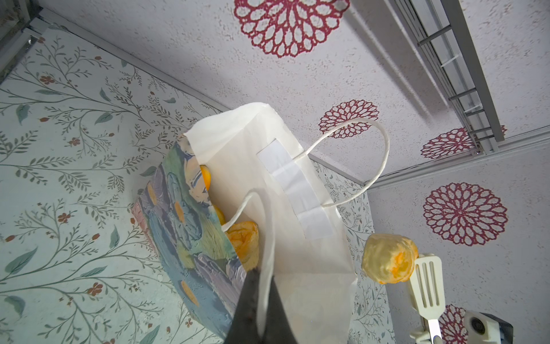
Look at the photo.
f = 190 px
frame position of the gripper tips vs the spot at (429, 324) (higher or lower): higher
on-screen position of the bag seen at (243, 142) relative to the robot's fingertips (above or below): above
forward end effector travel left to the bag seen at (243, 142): 18.2 cm
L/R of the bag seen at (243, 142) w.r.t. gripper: left
